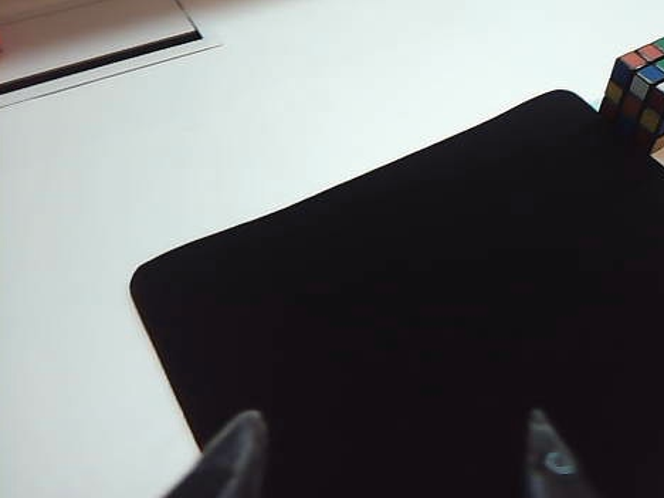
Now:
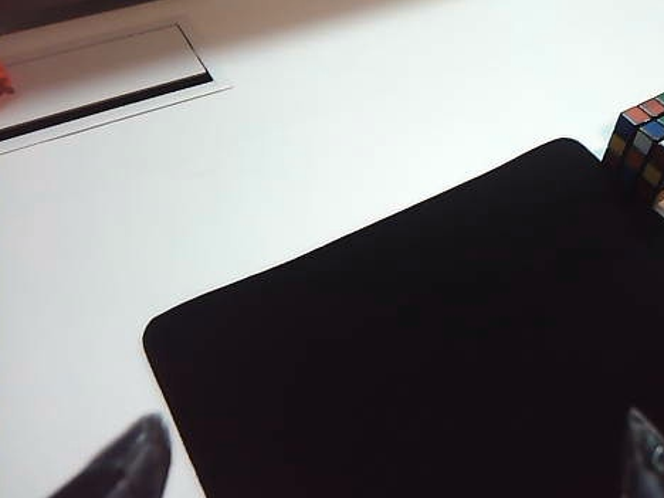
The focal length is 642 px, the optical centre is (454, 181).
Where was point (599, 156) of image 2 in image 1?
[596, 107]
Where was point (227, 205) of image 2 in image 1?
[217, 156]
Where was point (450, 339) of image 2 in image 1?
[443, 283]
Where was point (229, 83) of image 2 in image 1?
[218, 40]
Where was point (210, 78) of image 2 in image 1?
[200, 36]
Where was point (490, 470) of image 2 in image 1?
[483, 407]
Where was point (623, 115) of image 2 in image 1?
[620, 60]
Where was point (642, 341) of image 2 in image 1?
[638, 283]
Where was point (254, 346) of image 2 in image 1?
[244, 291]
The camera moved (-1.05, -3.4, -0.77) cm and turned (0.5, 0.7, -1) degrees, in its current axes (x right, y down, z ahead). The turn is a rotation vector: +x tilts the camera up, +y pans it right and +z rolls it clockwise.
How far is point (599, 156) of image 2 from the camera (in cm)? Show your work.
Match in image 1: (596, 107)
Lens distortion: small
Corrected for the turn = (596, 107) rotated by (-0.5, -0.7, 1) degrees = (589, 115)
Disparity in y = 115 − 156 = -41 px
Pixels from centre = 115 − 181 = -66 px
Depth = (focal length × move down − pixels from centre × move ahead) / disparity = (642 × (-3.4) − (-66) × (-0.77)) / (-41) = (-2182.8 − 50.82) / (-41) = -2233.62 / (-41) = 54.5 cm
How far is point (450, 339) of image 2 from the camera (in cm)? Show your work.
Match in image 1: (443, 283)
Lens distortion: small
Corrected for the turn = (443, 283) rotated by (-0.5, -0.7, 1) degrees = (433, 289)
Disparity in y = 289 − 339 = -50 px
Pixels from centre = 289 − 181 = 108 px
Depth = (focal length × move down − pixels from centre × move ahead) / disparity = (642 × (-3.4) − 108 × (-0.77)) / (-50) = (-2182.8 − (-83.16)) / (-50) = -2099.64 / (-50) = 42.0 cm
